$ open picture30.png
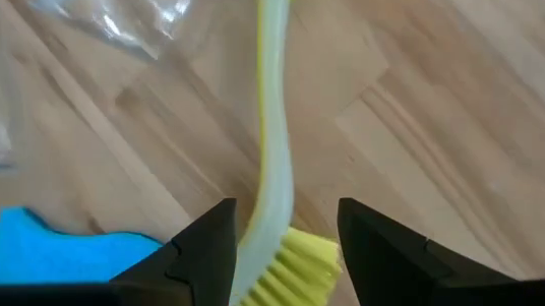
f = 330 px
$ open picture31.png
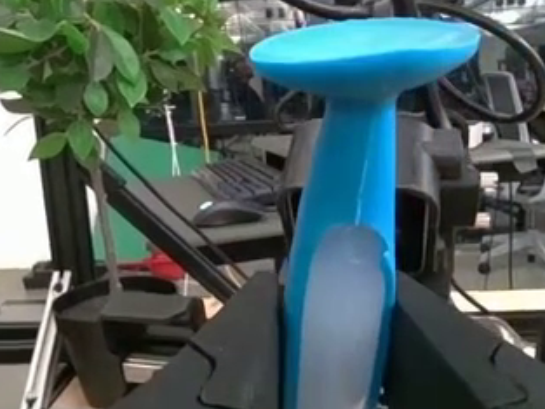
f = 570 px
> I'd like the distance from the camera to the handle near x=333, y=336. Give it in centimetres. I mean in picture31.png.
8.7
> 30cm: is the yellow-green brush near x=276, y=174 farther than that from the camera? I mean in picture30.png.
no
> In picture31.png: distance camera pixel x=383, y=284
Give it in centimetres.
8.7
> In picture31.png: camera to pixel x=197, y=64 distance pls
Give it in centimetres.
48.2
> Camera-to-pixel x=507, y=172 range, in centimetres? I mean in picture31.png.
104.0
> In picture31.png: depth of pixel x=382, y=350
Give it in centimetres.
8.9
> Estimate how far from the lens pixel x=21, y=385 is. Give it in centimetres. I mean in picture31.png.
60.4
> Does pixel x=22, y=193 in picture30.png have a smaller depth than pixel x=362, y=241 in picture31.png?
no
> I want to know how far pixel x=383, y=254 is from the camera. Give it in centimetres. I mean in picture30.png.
7.6
